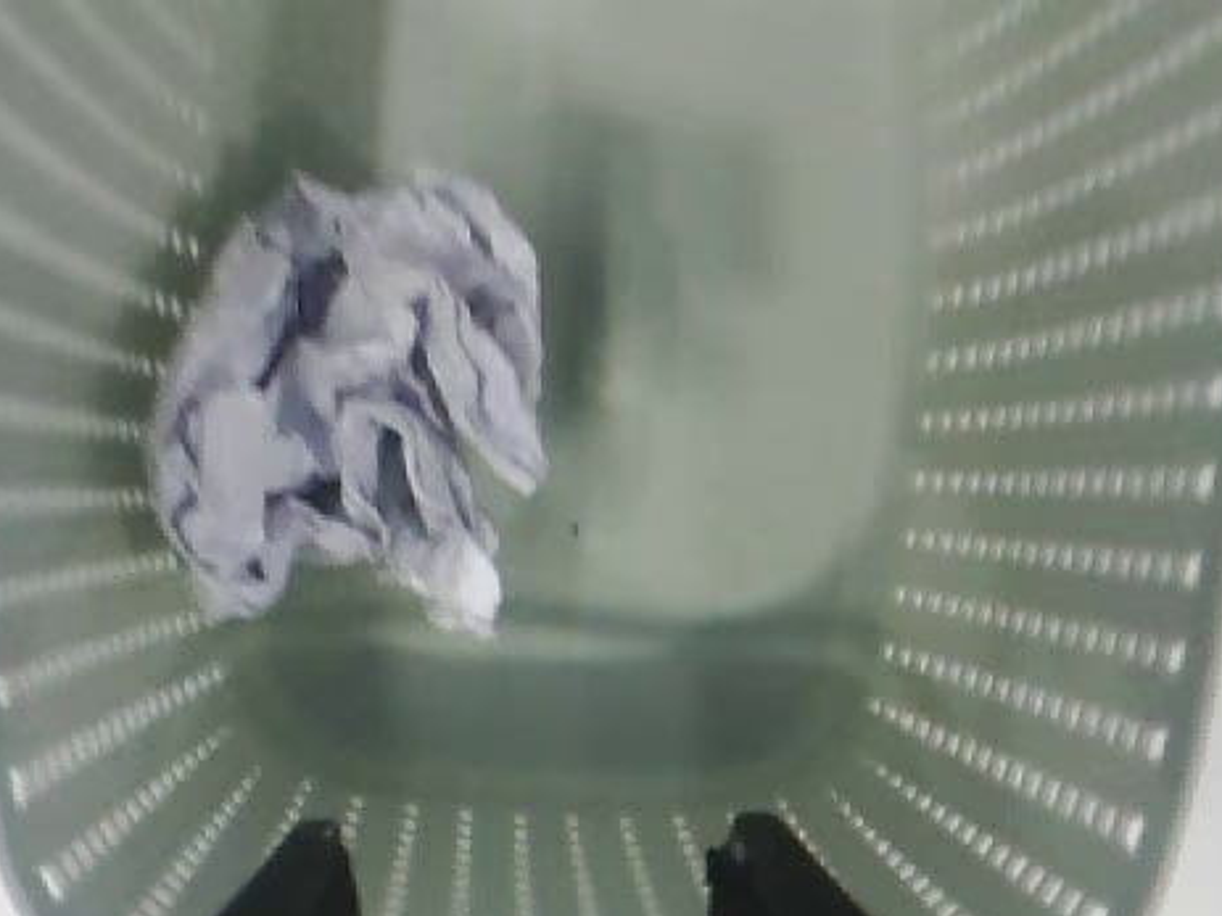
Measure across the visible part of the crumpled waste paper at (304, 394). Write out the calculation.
Physical size ~ 6.1 cm
Opposite edges: (162, 387), (536, 406)
Size in pixels = sqrt((536 - 162)**2 + (406 - 387)**2) = 374 px
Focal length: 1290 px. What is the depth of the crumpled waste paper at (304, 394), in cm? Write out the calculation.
Depth = focal length * physical size / size in pixels = 1290 * 6.1 / 374 = 21.0 cm
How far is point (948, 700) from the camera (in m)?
0.225
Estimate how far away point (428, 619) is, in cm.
25.1
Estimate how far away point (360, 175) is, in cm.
24.2
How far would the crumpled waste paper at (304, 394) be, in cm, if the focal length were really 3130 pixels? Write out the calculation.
Depth = focal length * physical size / size in pixels = 3130 * 6.1 / 374 = 51.1 cm
